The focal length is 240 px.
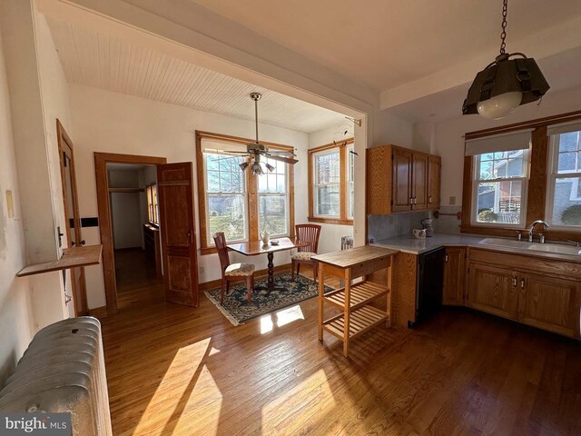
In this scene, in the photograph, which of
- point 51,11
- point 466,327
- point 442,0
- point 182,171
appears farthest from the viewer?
point 182,171

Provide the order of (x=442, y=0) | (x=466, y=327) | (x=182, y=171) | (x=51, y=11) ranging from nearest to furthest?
(x=51, y=11) < (x=442, y=0) < (x=466, y=327) < (x=182, y=171)

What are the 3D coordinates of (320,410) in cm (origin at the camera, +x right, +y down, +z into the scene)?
(21, 134, 170)

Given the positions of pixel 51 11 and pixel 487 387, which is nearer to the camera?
pixel 51 11

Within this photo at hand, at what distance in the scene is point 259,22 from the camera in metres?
1.89

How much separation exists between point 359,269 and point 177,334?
2.12 m

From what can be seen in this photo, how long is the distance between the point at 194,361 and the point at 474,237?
3.77 metres

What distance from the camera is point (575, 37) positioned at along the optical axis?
74.1 inches

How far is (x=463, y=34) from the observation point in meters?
2.03

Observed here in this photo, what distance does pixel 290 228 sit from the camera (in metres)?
5.13

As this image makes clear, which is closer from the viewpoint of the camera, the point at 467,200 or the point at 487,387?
the point at 487,387

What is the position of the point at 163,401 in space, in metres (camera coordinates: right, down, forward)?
(-0.94, 1.36, 1.81)

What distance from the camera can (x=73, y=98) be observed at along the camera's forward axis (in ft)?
9.63

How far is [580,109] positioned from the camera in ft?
8.43

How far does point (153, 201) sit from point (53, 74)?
3946 millimetres

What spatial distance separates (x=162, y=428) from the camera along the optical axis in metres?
1.59

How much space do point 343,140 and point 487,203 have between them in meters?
2.42

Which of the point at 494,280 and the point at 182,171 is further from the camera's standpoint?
the point at 182,171

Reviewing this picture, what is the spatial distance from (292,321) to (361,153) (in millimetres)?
2242

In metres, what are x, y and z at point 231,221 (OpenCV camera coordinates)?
(-1.06, 0.06, 4.39)

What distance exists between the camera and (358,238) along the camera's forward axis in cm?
318

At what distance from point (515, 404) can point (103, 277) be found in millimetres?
4334

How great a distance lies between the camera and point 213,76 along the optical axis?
282 cm
